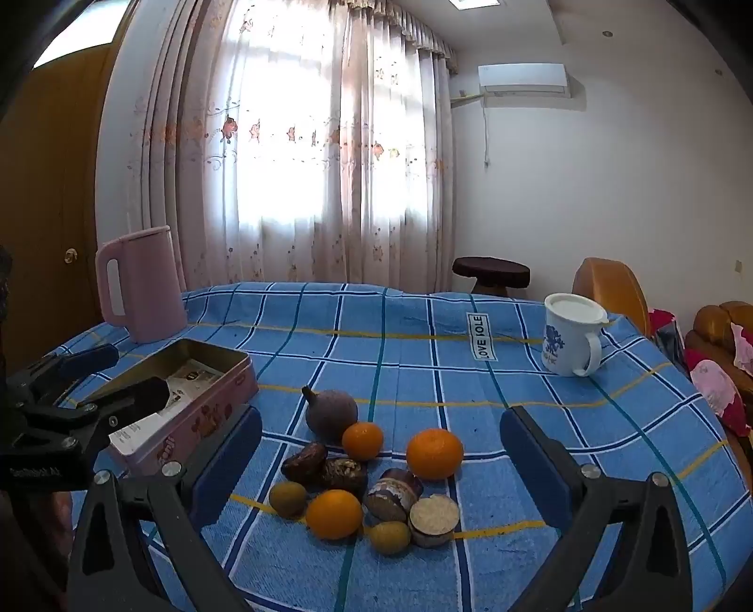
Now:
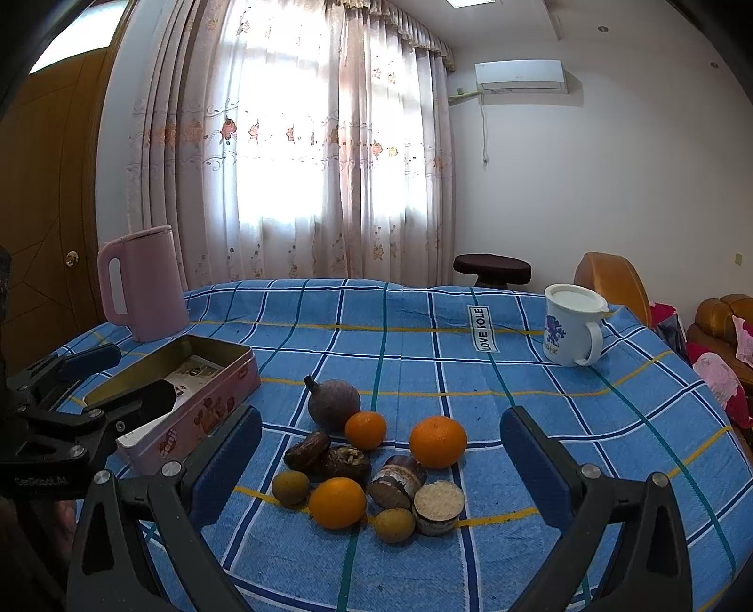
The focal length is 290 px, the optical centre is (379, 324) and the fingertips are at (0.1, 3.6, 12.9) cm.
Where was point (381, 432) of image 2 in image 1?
[378, 443]
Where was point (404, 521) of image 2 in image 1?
[399, 533]
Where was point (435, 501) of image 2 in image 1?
[431, 515]
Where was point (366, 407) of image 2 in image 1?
[363, 418]
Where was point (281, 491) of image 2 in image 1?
[278, 502]
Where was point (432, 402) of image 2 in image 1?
[430, 413]
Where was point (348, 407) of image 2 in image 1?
[345, 418]
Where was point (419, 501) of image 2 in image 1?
[415, 514]
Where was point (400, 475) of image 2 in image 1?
[396, 489]
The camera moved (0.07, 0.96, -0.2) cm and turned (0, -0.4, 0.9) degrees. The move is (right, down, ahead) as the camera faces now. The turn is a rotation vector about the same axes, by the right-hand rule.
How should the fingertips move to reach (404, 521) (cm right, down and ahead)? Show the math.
Match in image 1: (399, 533)
Lens distortion: too large to triangulate
Depth ≈ 15.2 cm
Right of the camera ≈ 1.5 cm
Down from the camera ≈ 12.5 cm
Offset = (right, down, depth) - fingertips = (1.5, 12.5, 15.2) - (0.1, 3.6, 12.9) = (1.4, 8.9, 2.3) cm
Between the fingers? no
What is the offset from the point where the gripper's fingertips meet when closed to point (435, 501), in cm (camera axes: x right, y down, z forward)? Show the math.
Match in image 1: (431, 515)
Lens distortion: too large to triangulate
Depth ≈ 15.9 cm
Right of the camera ≈ 3.6 cm
Down from the camera ≈ 11.4 cm
Offset = (right, down, depth) - fingertips = (3.6, 11.4, 15.9) - (0.1, 3.6, 12.9) = (3.5, 7.8, 3.0) cm
Between the fingers? no
